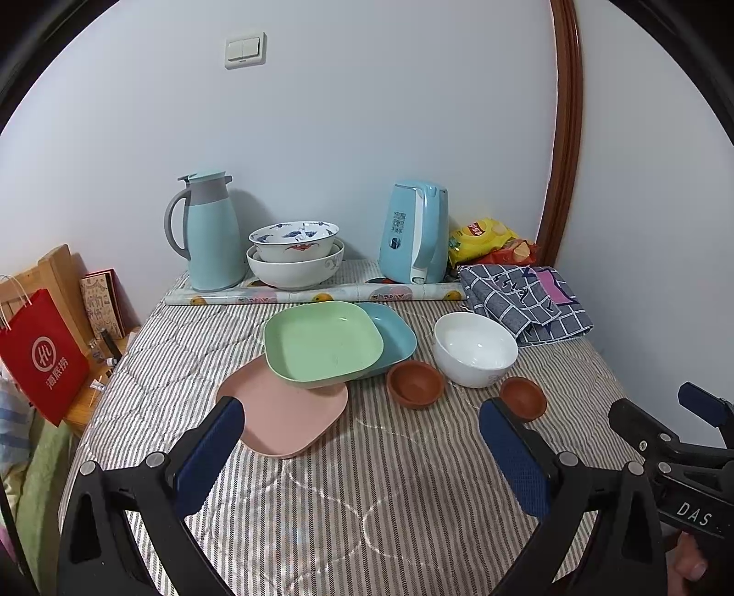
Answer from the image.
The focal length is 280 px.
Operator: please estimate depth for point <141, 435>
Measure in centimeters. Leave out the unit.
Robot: 25.5
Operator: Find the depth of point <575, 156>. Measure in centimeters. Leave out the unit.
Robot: 49.1
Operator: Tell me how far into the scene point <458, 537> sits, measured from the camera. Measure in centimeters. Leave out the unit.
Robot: 20.0
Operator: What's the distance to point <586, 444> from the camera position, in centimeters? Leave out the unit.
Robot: 26.8
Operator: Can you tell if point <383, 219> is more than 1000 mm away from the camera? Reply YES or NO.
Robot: NO
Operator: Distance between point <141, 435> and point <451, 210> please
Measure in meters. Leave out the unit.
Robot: 0.754
